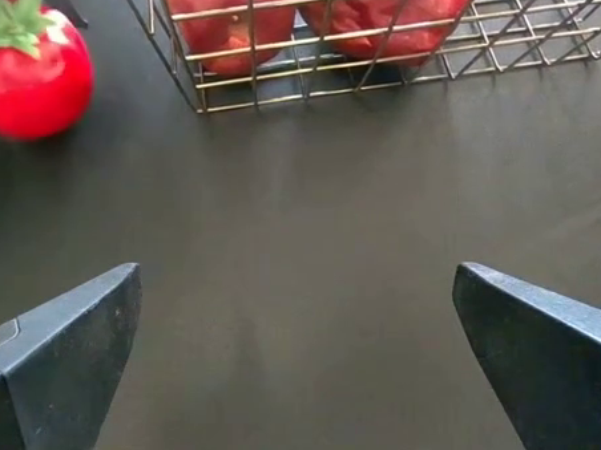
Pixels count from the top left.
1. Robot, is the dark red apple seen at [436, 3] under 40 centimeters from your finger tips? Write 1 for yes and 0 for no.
1
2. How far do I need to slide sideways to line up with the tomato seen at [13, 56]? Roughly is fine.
left 13 centimeters
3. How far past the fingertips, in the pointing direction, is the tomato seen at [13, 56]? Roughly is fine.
11 centimeters
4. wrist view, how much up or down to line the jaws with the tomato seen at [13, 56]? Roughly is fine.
up 6 centimeters
